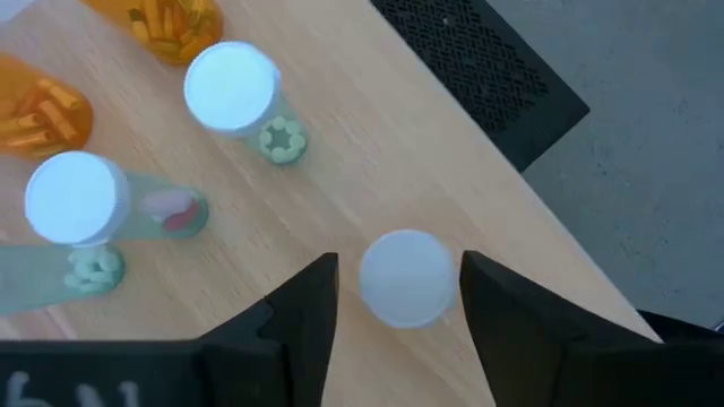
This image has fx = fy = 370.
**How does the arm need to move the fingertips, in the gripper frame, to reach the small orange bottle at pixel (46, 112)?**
14.7 cm left, 3.8 cm up and 6.2 cm forward.

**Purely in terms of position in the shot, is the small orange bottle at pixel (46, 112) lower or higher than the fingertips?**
Higher.

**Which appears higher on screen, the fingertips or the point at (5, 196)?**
The point at (5, 196).

